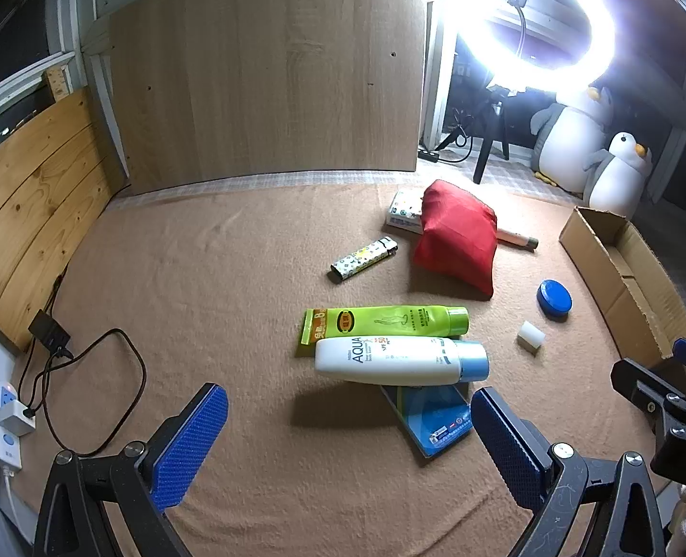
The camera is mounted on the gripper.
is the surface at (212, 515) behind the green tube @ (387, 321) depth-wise No
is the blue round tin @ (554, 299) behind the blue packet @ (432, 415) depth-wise Yes
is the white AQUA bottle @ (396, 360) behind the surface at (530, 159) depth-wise No
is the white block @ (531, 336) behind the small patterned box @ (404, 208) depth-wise No
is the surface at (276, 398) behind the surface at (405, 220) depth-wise No
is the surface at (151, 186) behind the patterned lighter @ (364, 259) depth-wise Yes
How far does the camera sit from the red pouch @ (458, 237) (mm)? 304
